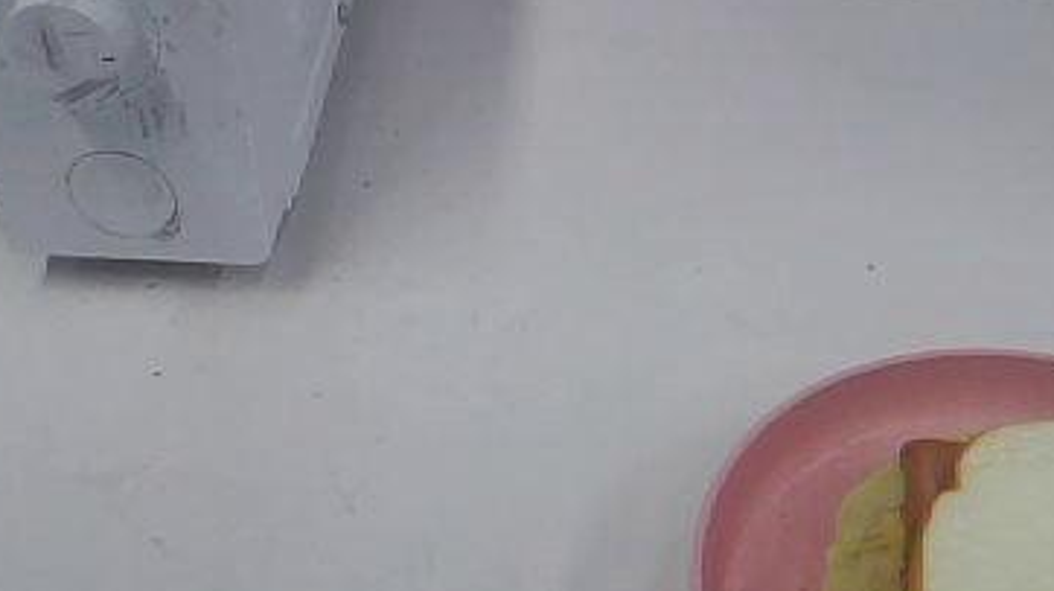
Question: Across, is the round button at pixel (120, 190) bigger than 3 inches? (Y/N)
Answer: N

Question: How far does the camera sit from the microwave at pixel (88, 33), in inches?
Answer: 17.1 inches

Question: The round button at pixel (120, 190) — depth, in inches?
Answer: 19.6 inches

